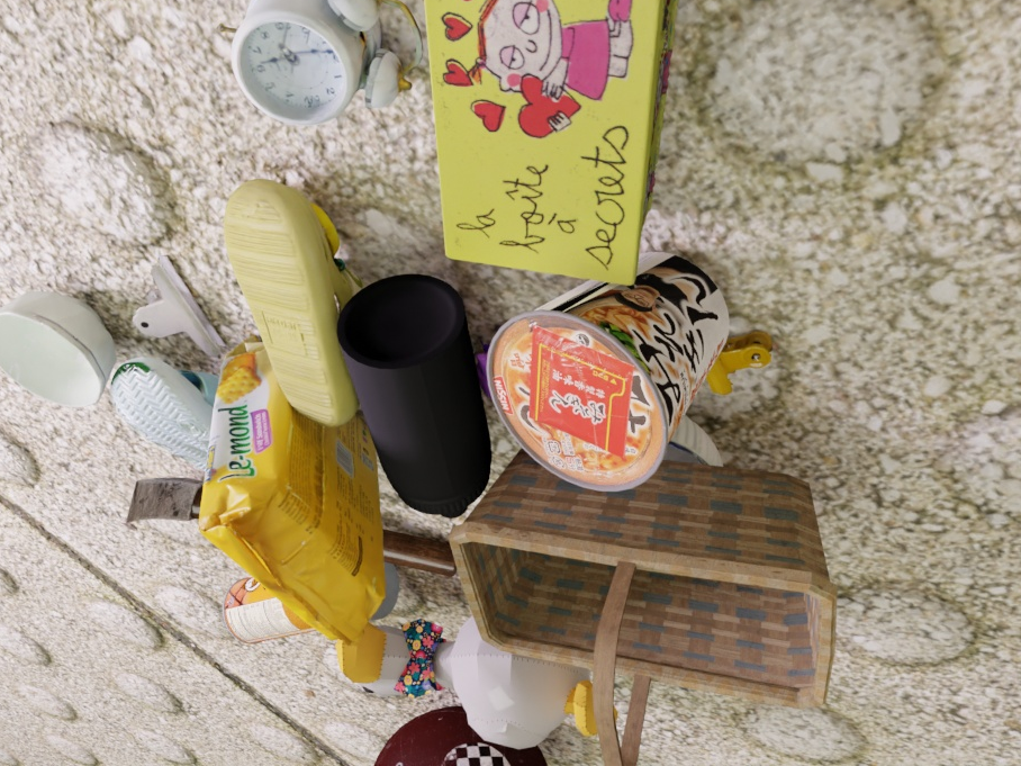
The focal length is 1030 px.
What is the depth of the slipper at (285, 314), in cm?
74.4
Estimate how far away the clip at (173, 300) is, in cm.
87.3
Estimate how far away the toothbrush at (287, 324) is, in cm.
83.6
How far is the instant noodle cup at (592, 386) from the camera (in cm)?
64.4
